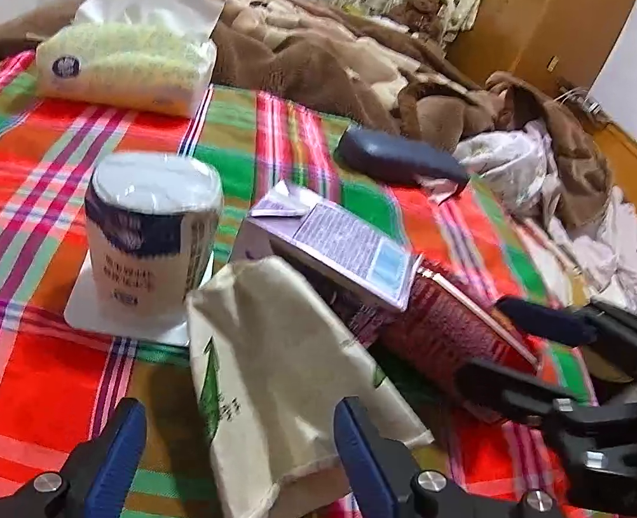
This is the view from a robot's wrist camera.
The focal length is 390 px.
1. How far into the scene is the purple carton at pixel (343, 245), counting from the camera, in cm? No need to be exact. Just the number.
16
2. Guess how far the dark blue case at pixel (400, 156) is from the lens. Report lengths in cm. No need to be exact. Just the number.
33
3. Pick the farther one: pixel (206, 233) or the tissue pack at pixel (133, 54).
tissue pack at pixel (133, 54)
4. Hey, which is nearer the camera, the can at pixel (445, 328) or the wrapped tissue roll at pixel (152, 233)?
wrapped tissue roll
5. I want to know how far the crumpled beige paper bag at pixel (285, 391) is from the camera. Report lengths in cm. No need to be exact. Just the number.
12
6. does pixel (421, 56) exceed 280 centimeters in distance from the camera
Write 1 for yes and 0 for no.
0
